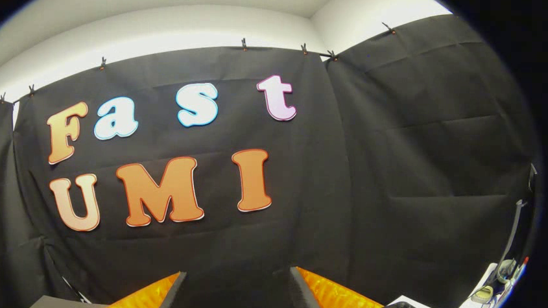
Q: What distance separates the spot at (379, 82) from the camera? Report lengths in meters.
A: 0.98 m
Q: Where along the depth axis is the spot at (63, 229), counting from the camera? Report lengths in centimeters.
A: 65 cm
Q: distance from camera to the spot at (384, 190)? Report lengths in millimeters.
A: 967 mm
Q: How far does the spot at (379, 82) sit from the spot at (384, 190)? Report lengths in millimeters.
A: 641 mm
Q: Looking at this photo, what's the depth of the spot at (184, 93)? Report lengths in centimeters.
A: 97 cm
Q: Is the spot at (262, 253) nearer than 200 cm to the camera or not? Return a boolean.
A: true
